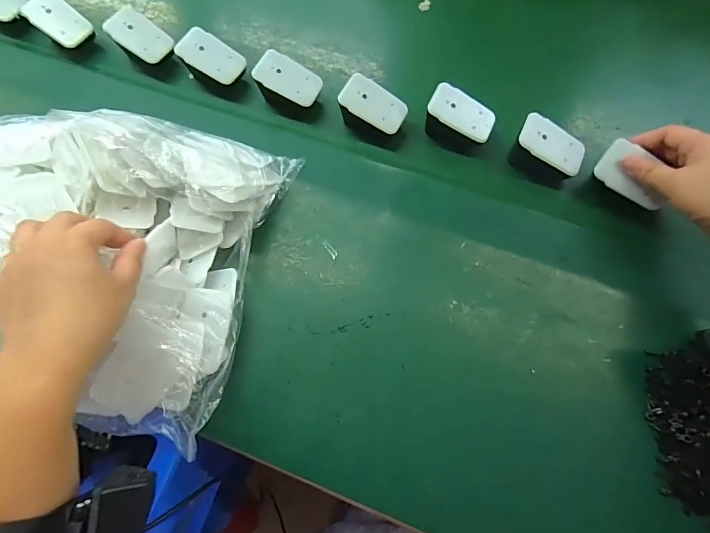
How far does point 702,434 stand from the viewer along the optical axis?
30.2 cm

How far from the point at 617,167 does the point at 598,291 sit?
0.117 m

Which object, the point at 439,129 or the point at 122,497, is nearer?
the point at 122,497

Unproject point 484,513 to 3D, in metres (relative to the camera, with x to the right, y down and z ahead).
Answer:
(0.107, 0.201, 0.323)

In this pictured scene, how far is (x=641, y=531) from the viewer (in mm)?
305

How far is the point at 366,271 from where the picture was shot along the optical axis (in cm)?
38.0

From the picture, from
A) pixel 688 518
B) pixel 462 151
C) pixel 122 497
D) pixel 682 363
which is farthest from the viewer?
pixel 462 151

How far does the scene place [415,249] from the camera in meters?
0.383

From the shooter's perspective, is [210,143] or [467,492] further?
[210,143]

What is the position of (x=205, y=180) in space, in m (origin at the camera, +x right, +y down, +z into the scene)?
(-0.124, -0.072, 0.341)

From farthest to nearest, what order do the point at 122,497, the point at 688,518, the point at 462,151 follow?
the point at 462,151 → the point at 688,518 → the point at 122,497

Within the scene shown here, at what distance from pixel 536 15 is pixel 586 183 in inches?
15.24

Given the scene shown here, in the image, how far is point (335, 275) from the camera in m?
0.383

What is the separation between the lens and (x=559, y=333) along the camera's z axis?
352 millimetres

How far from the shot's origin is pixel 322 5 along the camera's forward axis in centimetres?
69.7

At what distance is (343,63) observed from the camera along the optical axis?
47.2 cm

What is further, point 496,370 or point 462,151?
point 462,151

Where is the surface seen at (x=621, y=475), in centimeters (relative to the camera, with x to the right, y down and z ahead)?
(21.7, 17.0, 31.7)

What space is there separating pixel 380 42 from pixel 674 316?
2.051 ft

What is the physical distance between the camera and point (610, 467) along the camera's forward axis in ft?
1.047

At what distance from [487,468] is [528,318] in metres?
0.134

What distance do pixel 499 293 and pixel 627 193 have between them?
153mm

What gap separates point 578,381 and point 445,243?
0.550 feet
